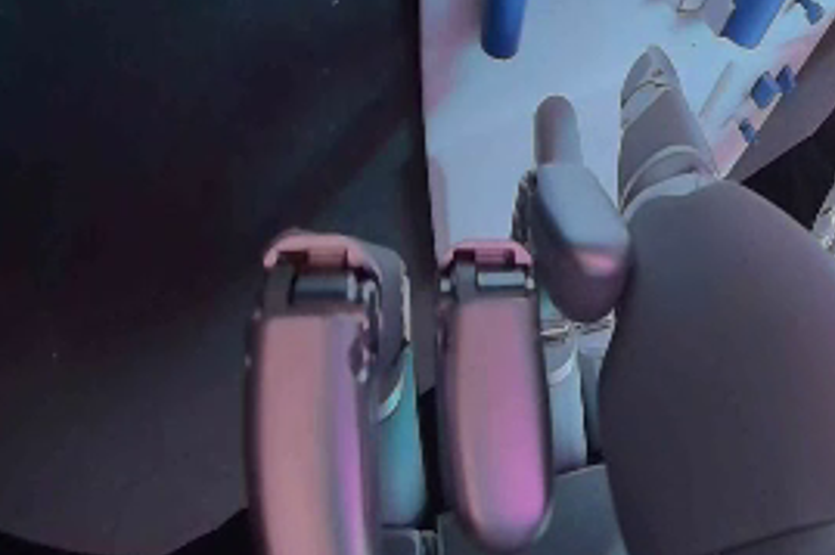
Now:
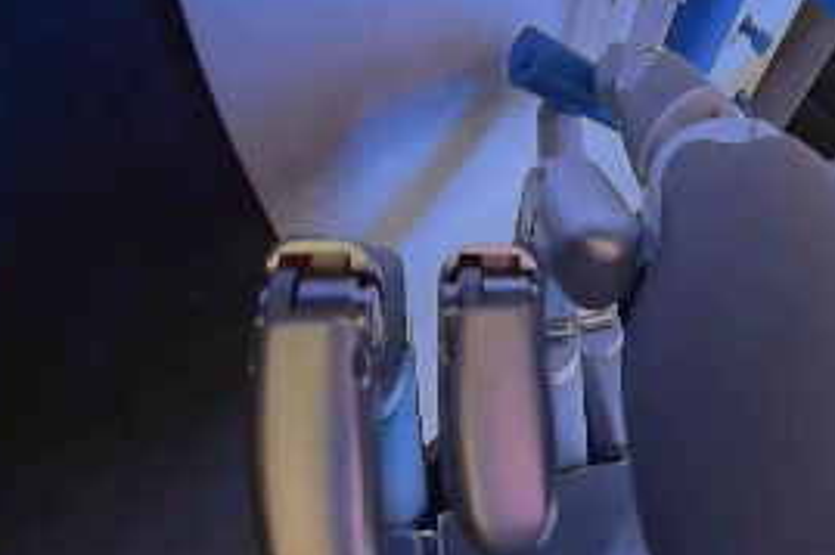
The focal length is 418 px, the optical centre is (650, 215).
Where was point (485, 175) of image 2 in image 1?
[583, 56]
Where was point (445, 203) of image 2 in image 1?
[547, 69]
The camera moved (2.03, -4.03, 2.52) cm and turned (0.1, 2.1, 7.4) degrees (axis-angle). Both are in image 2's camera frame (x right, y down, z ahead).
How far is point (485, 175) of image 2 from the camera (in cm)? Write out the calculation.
In image 1: (583, 56)
Lens distortion: too large to triangulate
Depth ≈ 15.7 cm
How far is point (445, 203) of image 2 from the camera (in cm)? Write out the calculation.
In image 1: (547, 69)
Lens distortion: too large to triangulate
Depth ≈ 14.7 cm
